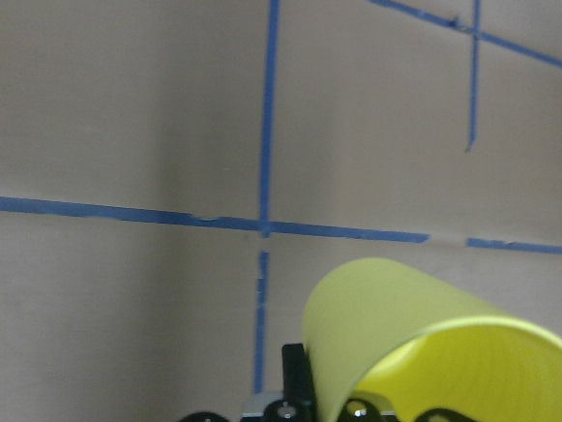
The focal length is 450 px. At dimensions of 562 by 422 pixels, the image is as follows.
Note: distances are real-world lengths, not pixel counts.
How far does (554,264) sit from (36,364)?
650mm

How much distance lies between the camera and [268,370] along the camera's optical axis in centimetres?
41.9

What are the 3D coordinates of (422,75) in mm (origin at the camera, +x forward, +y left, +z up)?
(516, -161, 154)

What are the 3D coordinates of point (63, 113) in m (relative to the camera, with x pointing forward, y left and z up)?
(0.337, 0.163, 0.073)

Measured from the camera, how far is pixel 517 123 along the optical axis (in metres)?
0.603

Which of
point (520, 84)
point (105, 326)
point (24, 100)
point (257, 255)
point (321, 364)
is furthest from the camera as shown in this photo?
point (520, 84)

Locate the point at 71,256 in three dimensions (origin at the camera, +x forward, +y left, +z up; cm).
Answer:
(33.9, 15.8, -3.5)

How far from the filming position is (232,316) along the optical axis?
0.402 m

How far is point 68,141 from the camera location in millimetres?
339

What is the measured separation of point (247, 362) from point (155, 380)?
82mm

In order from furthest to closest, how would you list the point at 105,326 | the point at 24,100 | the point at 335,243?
the point at 335,243, the point at 105,326, the point at 24,100

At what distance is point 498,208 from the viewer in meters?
0.584

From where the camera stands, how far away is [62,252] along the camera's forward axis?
0.336 metres

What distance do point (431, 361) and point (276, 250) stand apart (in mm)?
239

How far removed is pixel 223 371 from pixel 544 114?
0.554 m

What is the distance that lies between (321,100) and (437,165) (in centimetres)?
17.2

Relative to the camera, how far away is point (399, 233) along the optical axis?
1.632 ft

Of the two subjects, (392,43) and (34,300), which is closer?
(34,300)

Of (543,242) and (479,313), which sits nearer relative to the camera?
(479,313)

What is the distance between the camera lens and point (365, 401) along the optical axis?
4.54 inches

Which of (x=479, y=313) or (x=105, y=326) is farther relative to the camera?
(x=105, y=326)

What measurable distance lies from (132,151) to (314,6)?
0.765ft

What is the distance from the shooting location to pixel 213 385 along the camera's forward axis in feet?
1.287
